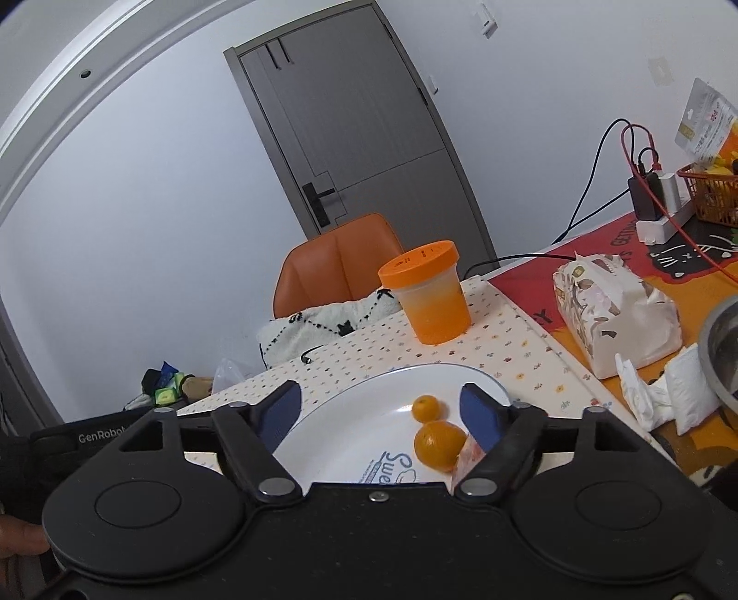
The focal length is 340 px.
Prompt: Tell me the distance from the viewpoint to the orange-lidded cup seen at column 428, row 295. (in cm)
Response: About 39.9 centimetres.

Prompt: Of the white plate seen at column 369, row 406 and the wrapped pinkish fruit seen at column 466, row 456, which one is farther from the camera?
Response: Farther: the white plate

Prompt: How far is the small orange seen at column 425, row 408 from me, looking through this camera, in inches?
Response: Looks like 10.8 inches.

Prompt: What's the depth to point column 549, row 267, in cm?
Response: About 47.3 centimetres.

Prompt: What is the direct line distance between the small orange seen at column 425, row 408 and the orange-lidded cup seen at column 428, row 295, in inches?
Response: About 6.2 inches apart.

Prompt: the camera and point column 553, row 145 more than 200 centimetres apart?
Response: nope

